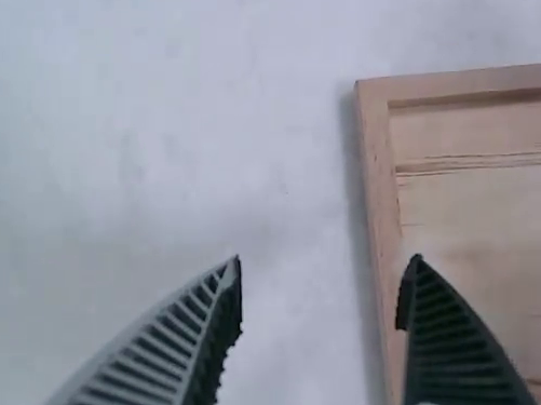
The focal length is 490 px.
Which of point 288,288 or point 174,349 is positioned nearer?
point 174,349

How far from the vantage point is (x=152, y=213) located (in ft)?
0.552

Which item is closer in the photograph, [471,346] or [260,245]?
[471,346]

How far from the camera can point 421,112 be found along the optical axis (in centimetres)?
16.7

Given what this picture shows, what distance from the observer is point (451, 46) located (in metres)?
0.172

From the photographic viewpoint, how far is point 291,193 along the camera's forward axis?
0.169m

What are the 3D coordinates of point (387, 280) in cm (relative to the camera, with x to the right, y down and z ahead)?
(3.8, 2.5, 16.1)

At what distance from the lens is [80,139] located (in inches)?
6.72

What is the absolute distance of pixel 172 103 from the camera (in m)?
0.172

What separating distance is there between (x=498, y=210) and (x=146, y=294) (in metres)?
0.121

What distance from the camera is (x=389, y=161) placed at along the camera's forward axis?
0.537 ft

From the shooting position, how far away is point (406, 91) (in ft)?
0.541

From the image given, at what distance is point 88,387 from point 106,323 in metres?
0.080

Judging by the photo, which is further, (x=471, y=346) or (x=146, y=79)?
(x=146, y=79)

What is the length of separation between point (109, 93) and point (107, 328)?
81 millimetres

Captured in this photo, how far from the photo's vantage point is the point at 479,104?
0.549ft

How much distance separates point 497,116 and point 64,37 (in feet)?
0.505

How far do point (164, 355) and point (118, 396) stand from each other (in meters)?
0.013

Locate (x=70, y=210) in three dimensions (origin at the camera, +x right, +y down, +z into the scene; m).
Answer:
(-0.069, 0.003, 0.169)

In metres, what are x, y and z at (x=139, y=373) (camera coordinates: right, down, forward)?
(-0.024, 0.032, 0.093)

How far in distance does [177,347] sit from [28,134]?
0.110 metres
